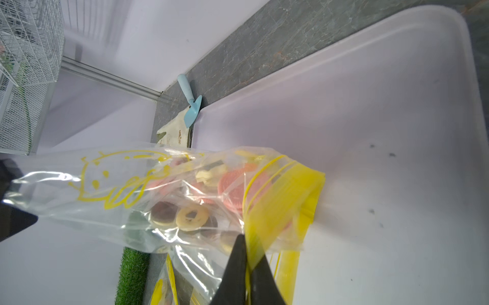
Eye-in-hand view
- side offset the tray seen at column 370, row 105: Right by 4.3 inches
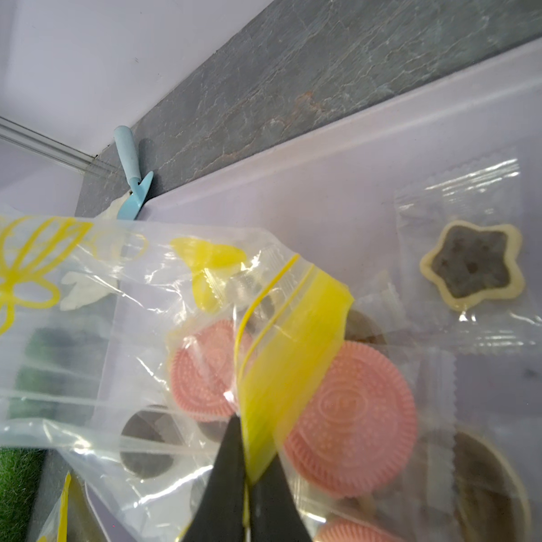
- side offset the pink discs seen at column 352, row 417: Right by 1.4 inches
